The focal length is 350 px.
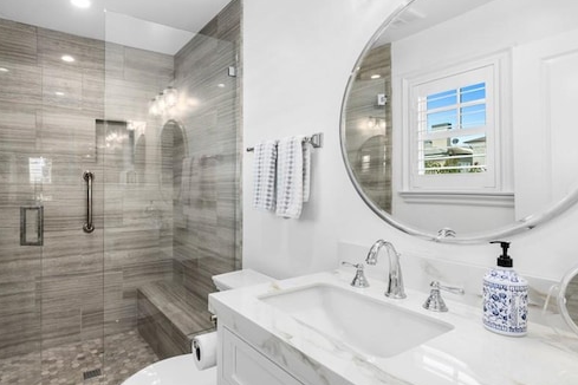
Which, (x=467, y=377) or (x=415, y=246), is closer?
(x=467, y=377)

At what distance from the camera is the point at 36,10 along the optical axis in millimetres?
2208

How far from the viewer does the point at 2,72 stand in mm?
2160

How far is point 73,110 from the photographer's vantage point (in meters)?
2.56

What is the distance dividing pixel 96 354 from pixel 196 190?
58.4 inches

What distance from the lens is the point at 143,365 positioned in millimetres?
1953

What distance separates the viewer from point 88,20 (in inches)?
93.8

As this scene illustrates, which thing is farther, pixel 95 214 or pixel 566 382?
pixel 95 214

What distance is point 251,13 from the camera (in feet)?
6.78

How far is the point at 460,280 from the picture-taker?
108cm

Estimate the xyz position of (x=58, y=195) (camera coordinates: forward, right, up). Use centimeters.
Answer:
(247, -175, -2)

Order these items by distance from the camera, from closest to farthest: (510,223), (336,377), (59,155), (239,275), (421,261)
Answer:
(336,377)
(510,223)
(421,261)
(239,275)
(59,155)

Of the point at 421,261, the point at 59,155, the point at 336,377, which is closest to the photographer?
the point at 336,377

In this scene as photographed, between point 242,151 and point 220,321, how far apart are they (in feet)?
4.15

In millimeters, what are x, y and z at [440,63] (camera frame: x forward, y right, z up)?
(1172, 487, 423)

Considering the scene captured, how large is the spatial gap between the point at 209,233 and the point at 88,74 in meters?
1.71

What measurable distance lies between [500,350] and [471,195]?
0.45 meters

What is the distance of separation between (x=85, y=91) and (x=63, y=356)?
201 centimetres

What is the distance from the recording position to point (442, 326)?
961 mm

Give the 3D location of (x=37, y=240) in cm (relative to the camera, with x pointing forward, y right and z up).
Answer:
(227, -177, -34)

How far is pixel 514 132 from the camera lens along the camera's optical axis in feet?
3.30

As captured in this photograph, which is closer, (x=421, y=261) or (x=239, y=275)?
(x=421, y=261)

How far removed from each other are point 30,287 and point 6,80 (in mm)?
1434
